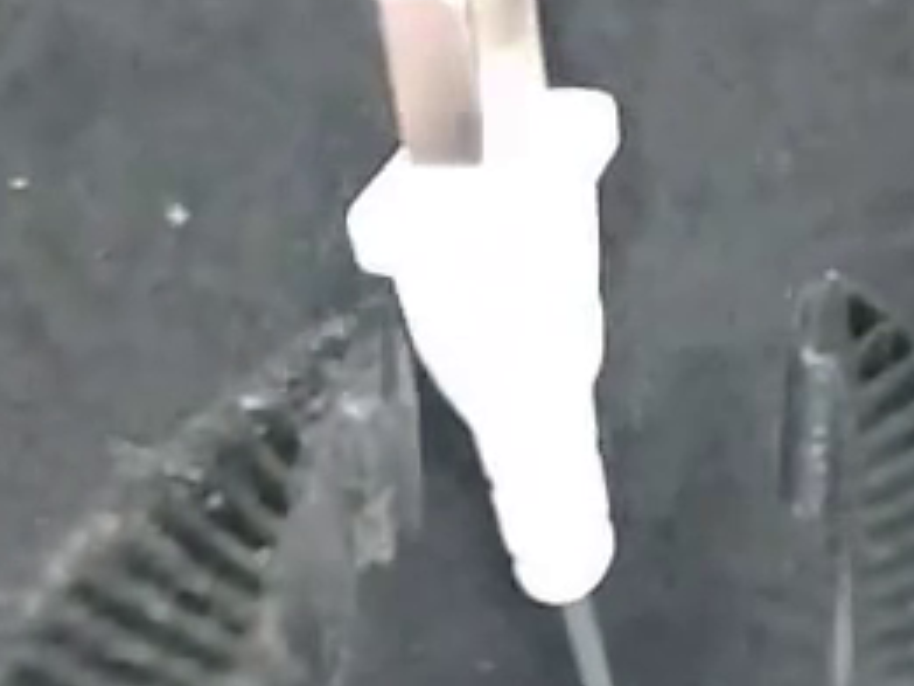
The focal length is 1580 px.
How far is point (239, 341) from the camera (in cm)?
12.7
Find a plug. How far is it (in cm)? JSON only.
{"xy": [478, 218], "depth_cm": 11.5}
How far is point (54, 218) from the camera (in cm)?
12.1
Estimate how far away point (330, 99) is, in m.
0.123
